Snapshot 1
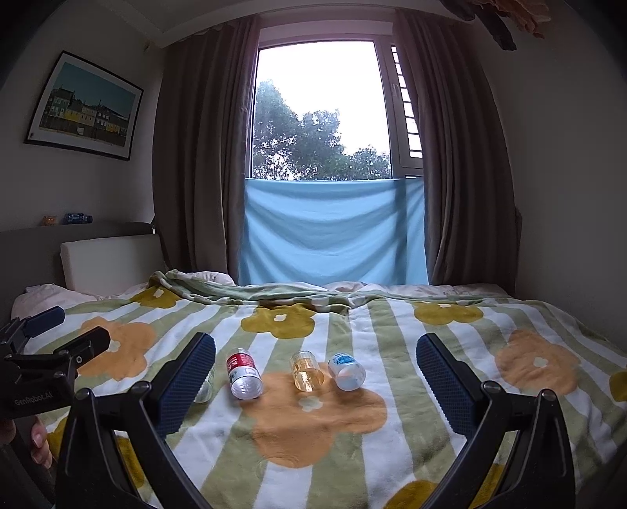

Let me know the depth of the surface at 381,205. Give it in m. 1.267 meters.
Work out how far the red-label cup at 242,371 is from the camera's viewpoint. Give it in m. 0.399 meters.
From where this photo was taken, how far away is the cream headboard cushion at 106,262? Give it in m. 0.790 meters.
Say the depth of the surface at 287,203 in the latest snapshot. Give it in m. 1.268 meters.
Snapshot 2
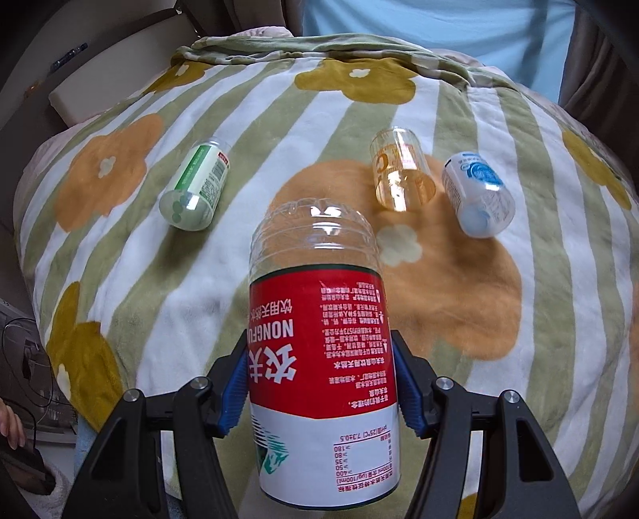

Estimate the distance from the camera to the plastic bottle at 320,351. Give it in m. 0.070 meters.
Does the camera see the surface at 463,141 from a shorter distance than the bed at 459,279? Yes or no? No.
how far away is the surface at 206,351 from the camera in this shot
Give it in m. 0.185 meters.
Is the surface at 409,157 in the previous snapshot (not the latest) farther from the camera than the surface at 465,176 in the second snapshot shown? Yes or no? Yes.
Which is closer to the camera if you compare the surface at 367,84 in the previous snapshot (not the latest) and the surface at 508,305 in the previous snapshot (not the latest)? The surface at 508,305 in the previous snapshot (not the latest).
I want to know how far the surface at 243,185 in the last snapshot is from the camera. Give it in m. 0.263 meters.
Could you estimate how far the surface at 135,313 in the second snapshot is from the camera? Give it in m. 0.201 meters.
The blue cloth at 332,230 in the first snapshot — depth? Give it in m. 1.291 meters.
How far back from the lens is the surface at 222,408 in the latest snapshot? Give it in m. 0.064 meters.
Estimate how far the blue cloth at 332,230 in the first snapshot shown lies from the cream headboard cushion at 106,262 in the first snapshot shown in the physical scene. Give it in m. 1.163 meters.
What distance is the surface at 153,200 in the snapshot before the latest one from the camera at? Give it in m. 1.093 meters.
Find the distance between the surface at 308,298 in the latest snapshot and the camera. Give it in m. 0.077 meters.
